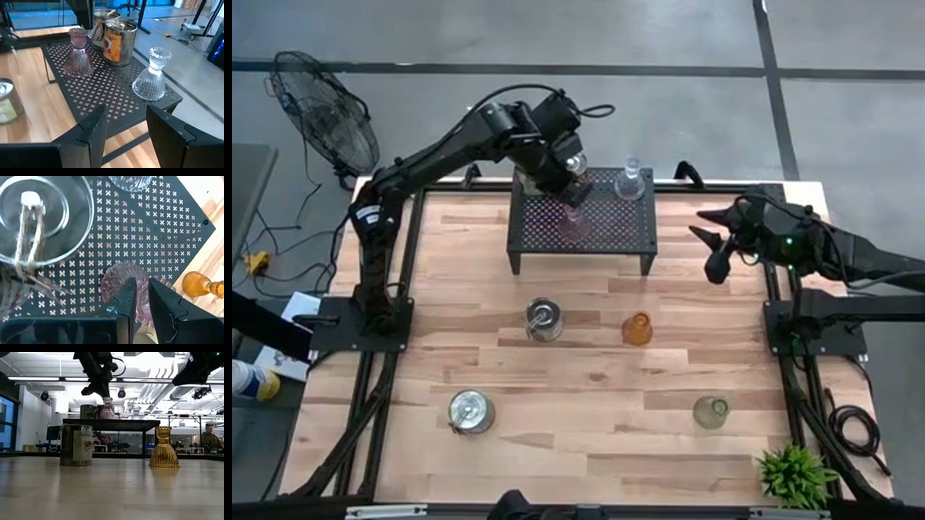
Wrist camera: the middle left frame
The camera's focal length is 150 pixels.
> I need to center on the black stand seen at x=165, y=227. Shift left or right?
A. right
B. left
A
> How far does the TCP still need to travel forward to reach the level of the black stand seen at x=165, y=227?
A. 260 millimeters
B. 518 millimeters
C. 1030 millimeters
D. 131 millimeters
D
